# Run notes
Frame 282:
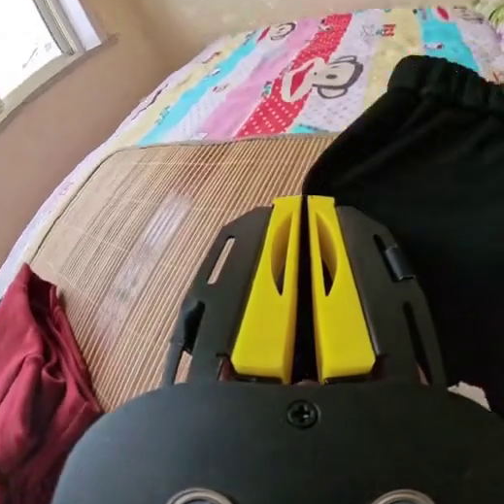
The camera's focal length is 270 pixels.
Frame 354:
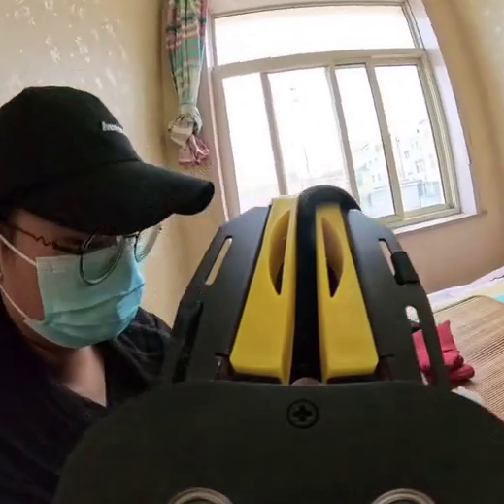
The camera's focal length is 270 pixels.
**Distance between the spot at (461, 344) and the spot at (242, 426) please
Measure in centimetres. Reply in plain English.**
A straight line from the spot at (461, 344) to the spot at (242, 426) would be 106 centimetres long.

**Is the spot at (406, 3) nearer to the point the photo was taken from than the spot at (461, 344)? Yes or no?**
No

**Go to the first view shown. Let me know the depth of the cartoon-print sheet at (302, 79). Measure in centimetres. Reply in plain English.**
The camera is separated from the cartoon-print sheet at (302, 79) by 45 centimetres.

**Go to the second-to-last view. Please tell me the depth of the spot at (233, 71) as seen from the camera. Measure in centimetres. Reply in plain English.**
The distance from the camera to the spot at (233, 71) is 62 centimetres.

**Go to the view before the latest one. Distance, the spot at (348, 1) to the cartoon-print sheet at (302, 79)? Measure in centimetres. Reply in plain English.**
Measured in 3D, the distance from the spot at (348, 1) to the cartoon-print sheet at (302, 79) is 49 centimetres.

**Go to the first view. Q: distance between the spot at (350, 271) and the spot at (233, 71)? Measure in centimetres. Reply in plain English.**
The distance separating the spot at (350, 271) and the spot at (233, 71) is roughly 72 centimetres.

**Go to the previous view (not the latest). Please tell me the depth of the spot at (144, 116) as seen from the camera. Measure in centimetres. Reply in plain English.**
Measured from the camera, the spot at (144, 116) is 69 centimetres away.

